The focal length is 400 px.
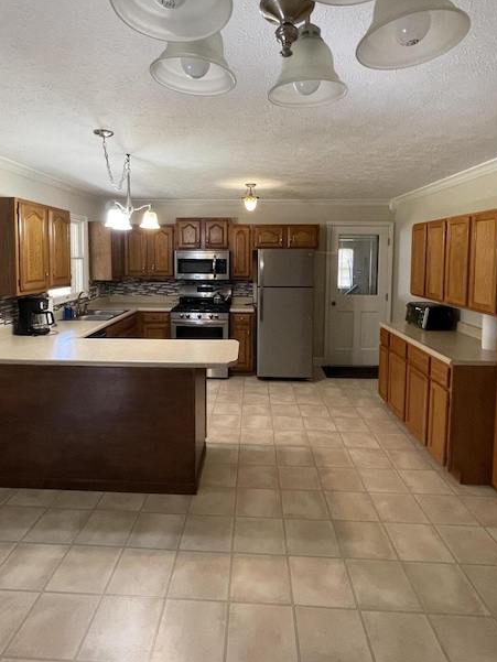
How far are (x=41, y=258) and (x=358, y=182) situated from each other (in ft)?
10.1

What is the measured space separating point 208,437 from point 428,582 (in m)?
1.89

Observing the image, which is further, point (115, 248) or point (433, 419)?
point (115, 248)

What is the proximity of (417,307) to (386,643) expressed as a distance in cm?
288

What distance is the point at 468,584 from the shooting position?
2.09 meters

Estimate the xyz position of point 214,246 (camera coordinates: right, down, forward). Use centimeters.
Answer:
(-46, -115, 521)

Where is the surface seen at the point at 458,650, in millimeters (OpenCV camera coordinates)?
(817, 1231, 1770)

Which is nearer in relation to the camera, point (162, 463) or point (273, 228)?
point (162, 463)

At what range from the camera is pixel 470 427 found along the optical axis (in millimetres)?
2892

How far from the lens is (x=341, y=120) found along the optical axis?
2.10m

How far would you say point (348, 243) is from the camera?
546 cm

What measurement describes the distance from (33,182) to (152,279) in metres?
2.21

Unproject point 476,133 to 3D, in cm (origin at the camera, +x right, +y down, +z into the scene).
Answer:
(137, -120, 237)

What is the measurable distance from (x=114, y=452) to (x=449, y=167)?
342 cm

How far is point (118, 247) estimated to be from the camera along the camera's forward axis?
514 cm

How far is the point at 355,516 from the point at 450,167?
9.16ft

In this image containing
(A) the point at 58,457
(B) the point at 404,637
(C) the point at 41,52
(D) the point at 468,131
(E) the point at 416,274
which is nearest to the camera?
(C) the point at 41,52

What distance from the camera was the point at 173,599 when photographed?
193 centimetres

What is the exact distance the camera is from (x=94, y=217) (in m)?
4.87

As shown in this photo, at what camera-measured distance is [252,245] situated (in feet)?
17.0

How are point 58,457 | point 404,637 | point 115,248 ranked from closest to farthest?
point 404,637
point 58,457
point 115,248

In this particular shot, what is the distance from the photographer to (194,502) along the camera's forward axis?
265cm
